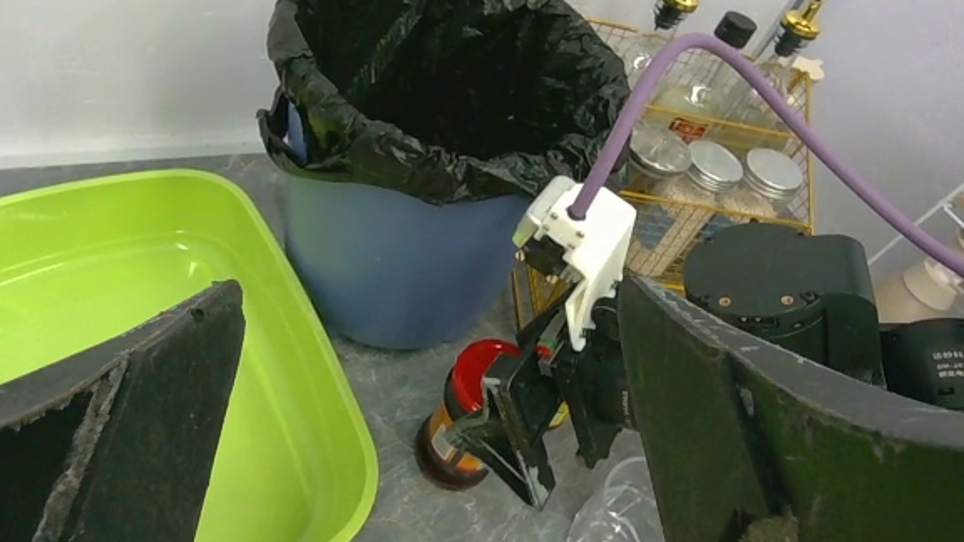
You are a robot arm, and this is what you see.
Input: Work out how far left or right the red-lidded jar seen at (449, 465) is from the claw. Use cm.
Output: right by 1.1 centimeters
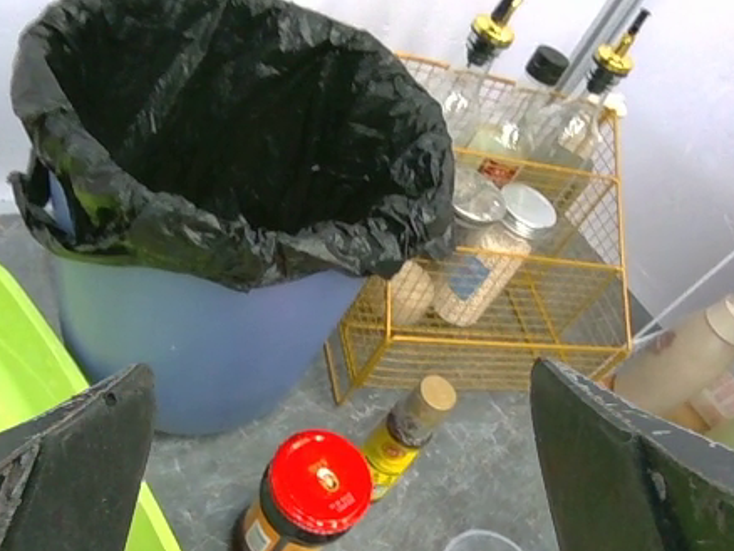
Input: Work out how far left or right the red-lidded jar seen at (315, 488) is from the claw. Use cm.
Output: left by 1.8 centimeters
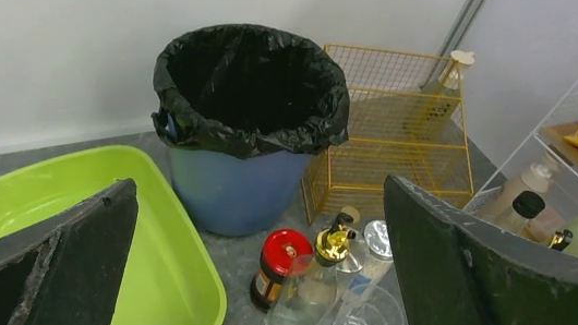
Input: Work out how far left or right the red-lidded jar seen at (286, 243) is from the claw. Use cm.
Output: right by 3.1 centimeters
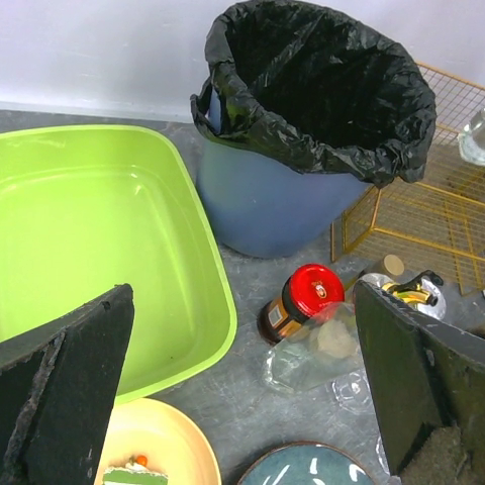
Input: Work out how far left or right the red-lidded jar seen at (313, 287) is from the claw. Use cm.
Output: right by 7.6 centimeters
